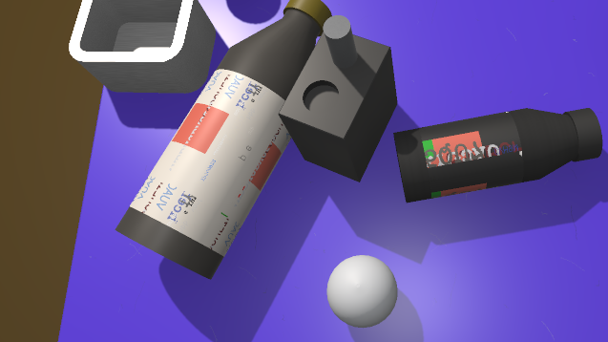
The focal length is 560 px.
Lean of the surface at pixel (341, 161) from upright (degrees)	0
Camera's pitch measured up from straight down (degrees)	24
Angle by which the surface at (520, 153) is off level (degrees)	31
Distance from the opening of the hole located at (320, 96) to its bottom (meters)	0.006
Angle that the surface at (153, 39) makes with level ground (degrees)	0
